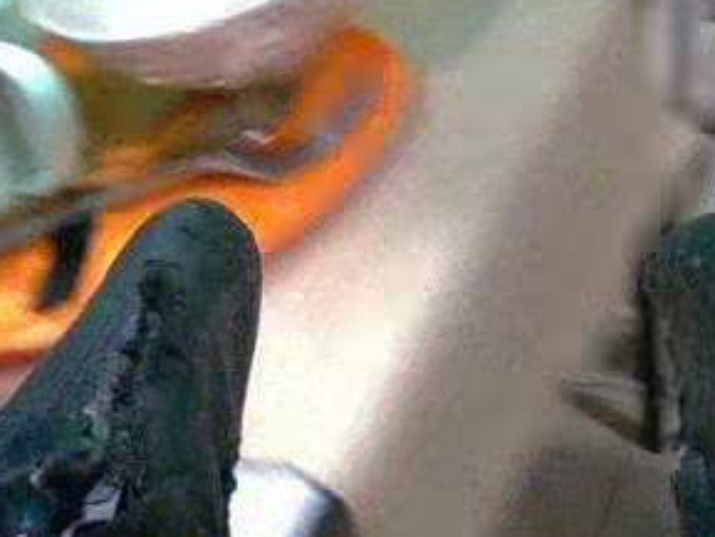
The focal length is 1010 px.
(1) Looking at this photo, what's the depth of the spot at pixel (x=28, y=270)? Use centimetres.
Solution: 32.6cm
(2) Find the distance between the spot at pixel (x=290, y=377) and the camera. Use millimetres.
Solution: 278mm
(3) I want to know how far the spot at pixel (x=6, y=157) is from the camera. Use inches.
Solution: 13.3in
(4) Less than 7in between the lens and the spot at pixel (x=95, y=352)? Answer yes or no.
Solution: yes
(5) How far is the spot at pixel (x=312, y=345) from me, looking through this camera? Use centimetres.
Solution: 28.6cm
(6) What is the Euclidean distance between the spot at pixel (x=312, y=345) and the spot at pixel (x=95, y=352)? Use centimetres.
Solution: 21.4cm
